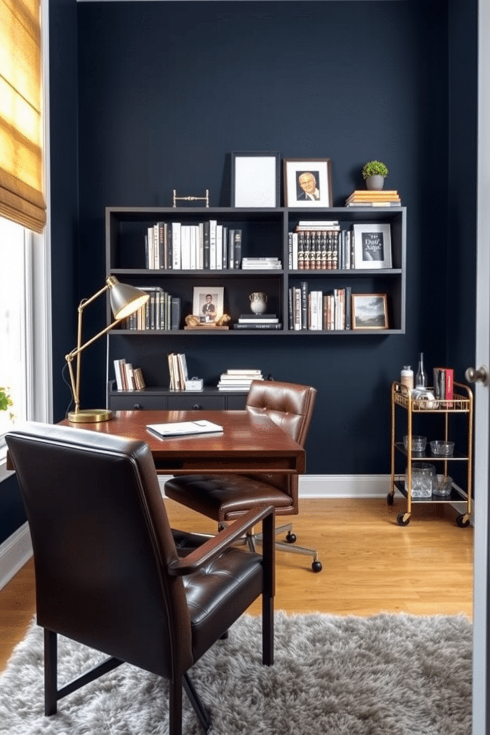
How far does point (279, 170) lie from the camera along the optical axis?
12.7ft

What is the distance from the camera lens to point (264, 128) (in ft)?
12.9

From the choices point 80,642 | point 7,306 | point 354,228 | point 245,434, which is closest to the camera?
point 80,642

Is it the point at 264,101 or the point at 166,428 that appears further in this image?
the point at 264,101

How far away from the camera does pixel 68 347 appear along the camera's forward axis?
381 cm

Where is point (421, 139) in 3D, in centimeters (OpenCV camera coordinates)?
(115, -148, 392)

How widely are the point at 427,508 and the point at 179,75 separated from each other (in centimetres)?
320

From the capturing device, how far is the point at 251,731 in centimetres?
167

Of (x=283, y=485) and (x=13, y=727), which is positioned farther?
(x=283, y=485)

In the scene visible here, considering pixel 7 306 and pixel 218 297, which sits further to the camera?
pixel 218 297

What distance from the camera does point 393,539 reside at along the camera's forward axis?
3.27m

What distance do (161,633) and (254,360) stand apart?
8.79 ft

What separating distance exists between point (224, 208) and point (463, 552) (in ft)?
7.67

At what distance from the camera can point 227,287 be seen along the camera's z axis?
3.96 m

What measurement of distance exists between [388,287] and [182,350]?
1415mm

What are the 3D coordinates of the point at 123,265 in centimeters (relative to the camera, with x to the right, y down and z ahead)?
(-80, -66, 396)

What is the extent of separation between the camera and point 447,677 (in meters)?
1.92

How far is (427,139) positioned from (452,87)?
337 millimetres

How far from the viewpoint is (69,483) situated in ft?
4.72

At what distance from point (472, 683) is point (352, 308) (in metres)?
2.65

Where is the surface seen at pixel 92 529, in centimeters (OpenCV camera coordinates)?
(-37, 39, 145)

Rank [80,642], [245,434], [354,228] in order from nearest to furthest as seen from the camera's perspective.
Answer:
[80,642], [245,434], [354,228]

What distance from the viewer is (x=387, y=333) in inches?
148
